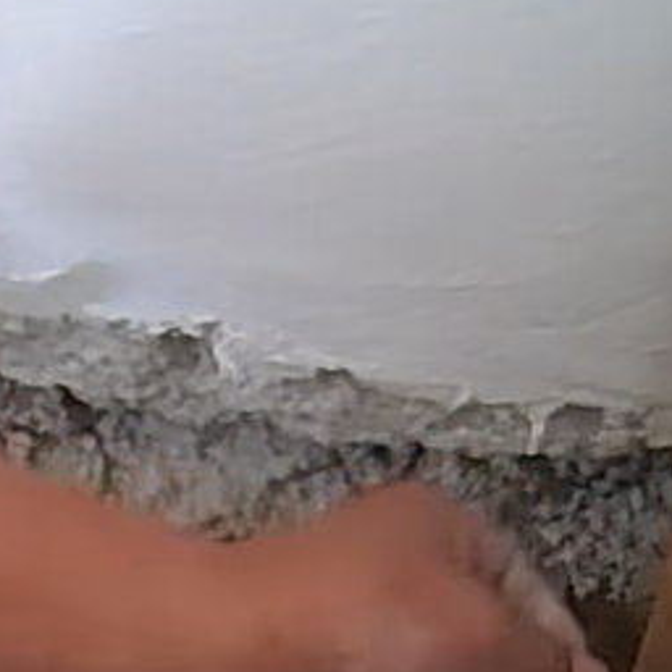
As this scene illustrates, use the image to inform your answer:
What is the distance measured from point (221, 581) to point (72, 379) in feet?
0.469

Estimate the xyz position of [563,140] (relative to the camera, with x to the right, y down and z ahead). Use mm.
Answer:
(64, -55, 418)

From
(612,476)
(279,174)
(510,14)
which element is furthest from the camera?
(612,476)

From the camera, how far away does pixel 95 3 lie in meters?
0.401

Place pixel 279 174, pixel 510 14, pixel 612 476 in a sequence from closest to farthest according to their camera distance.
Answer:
pixel 510 14
pixel 279 174
pixel 612 476

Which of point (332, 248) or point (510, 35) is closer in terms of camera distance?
point (510, 35)

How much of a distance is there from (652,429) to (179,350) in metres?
0.156

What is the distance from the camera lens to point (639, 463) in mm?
542

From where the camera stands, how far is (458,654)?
1.356 ft

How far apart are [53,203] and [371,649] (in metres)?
0.162

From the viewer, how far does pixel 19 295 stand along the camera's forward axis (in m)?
0.475

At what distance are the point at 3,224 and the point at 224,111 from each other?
0.267ft

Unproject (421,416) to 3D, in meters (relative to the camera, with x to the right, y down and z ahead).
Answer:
(0.028, 0.026, 0.495)

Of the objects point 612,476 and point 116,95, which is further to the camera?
point 612,476

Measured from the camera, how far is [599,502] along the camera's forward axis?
549 millimetres

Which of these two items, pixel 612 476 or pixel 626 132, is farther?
pixel 612 476

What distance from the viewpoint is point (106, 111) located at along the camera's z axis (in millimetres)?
424

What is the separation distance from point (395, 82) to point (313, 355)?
10.7cm

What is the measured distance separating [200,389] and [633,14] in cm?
19.3

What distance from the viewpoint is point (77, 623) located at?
1.161 feet

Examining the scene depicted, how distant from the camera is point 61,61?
415mm

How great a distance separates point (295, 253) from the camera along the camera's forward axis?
17.90 inches

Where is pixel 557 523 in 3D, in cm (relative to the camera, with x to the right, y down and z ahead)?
(8.2, 6.9, 55.1)
